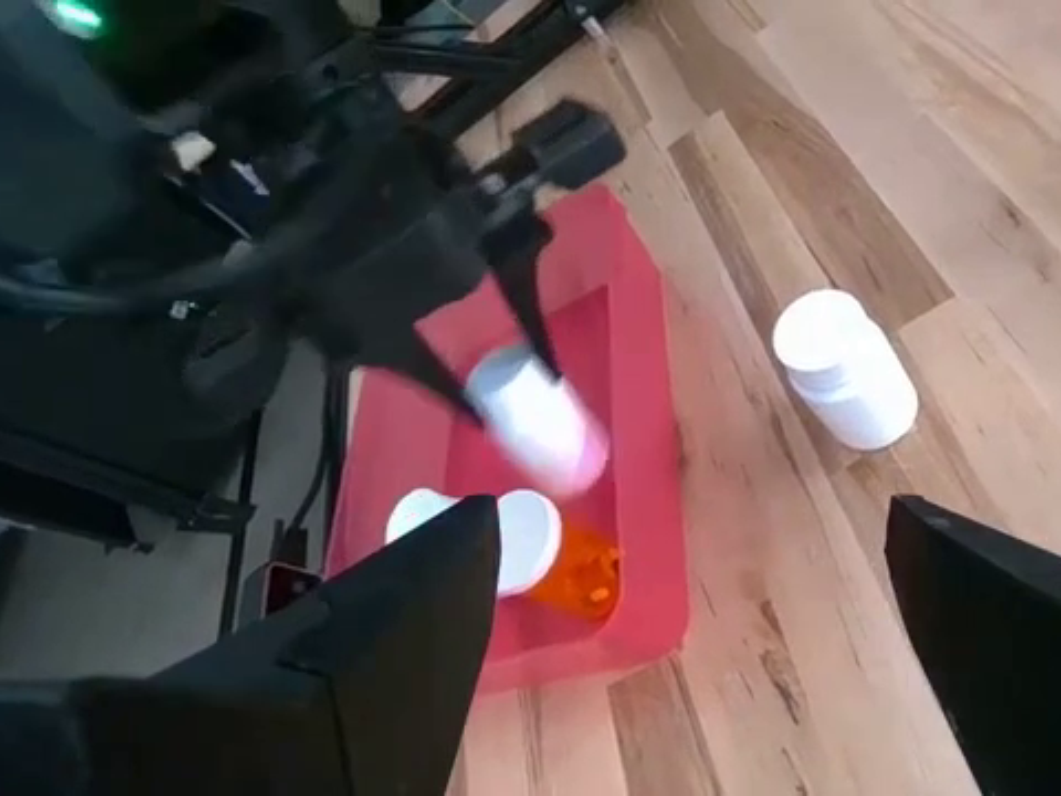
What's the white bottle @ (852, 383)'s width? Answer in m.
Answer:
Close to 0.038 metres.
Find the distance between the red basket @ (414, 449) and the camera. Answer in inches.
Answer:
Approximately 17.6 inches.
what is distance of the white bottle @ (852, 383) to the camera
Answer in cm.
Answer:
It's 27.0 centimetres away.
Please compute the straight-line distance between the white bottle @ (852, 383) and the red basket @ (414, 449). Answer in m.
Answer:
It's about 0.283 metres.
